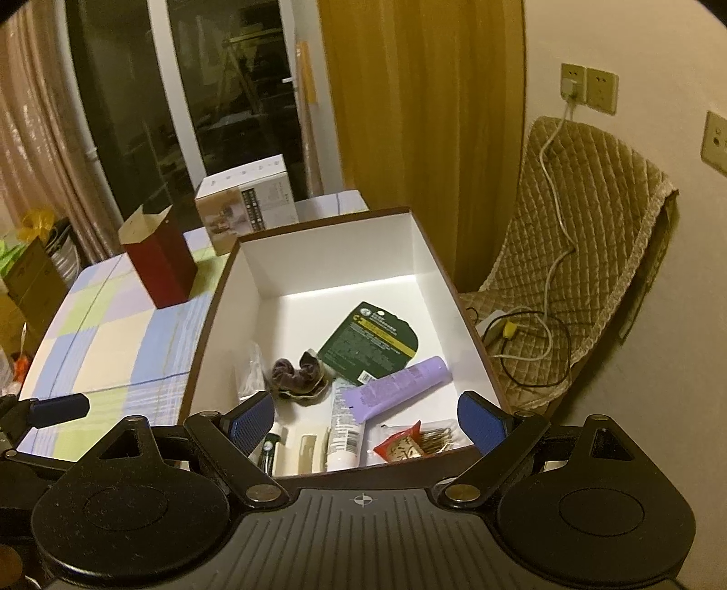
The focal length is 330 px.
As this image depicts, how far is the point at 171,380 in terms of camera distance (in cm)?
41.7

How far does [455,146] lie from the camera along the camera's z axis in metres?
0.76

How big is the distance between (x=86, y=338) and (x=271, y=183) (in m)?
0.48

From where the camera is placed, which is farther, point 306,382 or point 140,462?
point 306,382

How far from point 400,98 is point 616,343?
0.75 m

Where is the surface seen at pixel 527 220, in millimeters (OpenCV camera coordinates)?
(410, -234, 752)

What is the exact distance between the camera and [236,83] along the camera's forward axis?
1396mm

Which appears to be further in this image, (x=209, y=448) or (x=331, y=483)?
(x=331, y=483)

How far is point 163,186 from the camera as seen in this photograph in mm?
1612

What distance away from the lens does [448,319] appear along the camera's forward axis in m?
0.34

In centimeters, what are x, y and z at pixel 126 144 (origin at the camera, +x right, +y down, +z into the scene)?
(-130.7, -94.7, 137.6)

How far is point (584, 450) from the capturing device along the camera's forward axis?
0.06 m

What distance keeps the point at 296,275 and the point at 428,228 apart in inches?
20.86

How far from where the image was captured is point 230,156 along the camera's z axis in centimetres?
162.6

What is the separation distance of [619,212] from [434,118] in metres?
0.47

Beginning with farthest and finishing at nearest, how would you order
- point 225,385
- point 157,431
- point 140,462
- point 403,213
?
1. point 403,213
2. point 225,385
3. point 157,431
4. point 140,462

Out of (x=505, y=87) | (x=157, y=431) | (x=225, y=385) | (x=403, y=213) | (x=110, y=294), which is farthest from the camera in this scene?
(x=505, y=87)

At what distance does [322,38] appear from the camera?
535mm

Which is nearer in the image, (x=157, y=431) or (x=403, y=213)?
(x=157, y=431)

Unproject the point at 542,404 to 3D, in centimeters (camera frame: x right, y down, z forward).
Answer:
(41.8, 20.9, 69.2)

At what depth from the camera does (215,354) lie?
0.31 metres

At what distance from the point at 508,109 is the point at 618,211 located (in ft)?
1.40

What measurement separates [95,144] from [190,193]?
0.70m
